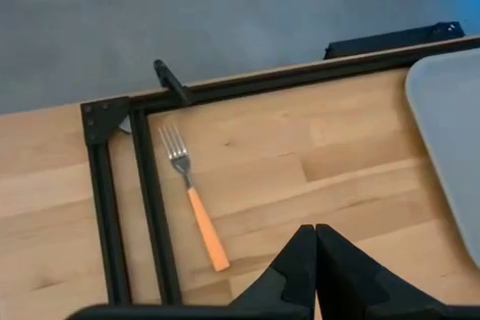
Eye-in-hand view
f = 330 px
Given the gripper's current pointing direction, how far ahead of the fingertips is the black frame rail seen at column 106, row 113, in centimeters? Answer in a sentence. Along the gripper's pointing direction, the black frame rail seen at column 106, row 113 lies ahead of the fingertips by 32.7 cm.
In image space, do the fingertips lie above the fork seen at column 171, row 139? No.
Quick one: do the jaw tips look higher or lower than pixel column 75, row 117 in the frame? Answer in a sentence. In the frame, the jaw tips appear lower than pixel column 75, row 117.
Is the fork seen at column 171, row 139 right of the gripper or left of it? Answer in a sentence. With respect to the fingers, the fork seen at column 171, row 139 is located on the left.
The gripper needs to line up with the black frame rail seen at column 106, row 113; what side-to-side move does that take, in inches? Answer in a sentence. The lateral offset of the black frame rail seen at column 106, row 113 from the gripper fingertips is 9.2 in left.
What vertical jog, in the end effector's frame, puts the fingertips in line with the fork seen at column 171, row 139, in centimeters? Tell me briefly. Move 4.0 cm down.
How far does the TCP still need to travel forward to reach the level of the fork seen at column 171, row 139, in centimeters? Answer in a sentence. In the gripper's forward direction, the gap from the tips to the fork seen at column 171, row 139 measures 34.0 cm.
